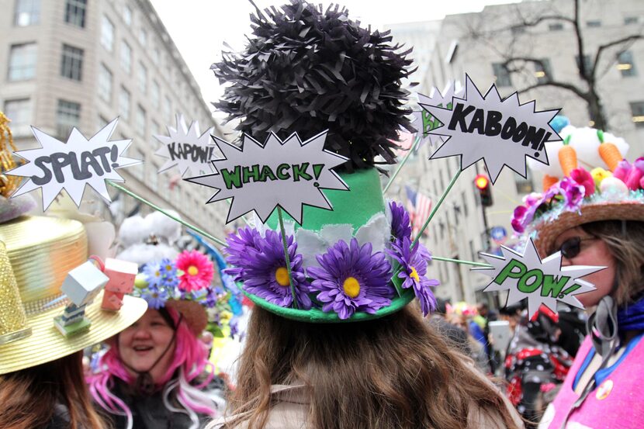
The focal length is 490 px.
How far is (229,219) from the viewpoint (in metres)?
1.14

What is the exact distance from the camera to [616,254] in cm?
208

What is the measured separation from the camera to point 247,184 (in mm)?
1139

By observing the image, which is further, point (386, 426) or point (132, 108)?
point (132, 108)

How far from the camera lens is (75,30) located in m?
22.4

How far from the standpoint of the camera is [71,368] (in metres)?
1.83

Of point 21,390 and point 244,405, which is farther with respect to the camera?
point 21,390

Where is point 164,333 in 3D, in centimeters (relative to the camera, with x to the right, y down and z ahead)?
(-101, 77, 314)

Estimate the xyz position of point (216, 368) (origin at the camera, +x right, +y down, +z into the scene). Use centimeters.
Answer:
(-87, 126, 398)

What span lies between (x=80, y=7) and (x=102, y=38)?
160 centimetres

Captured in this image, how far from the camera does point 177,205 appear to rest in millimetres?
31578

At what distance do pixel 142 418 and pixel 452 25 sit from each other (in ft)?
71.7

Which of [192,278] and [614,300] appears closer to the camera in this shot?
[614,300]

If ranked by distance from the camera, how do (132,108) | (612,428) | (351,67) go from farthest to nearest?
(132,108), (612,428), (351,67)

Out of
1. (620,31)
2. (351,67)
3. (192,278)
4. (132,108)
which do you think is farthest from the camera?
(132,108)

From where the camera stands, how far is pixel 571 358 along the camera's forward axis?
3.89 meters

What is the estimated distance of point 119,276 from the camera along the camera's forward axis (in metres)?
1.94

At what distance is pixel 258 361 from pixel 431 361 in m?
0.45

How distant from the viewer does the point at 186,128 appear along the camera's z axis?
6.86 feet

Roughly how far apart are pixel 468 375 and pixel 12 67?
25.3 metres

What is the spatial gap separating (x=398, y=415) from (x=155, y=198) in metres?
27.7

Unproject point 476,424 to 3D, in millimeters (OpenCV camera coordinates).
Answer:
(395, 537, 1242)

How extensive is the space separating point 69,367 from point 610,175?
2478 millimetres
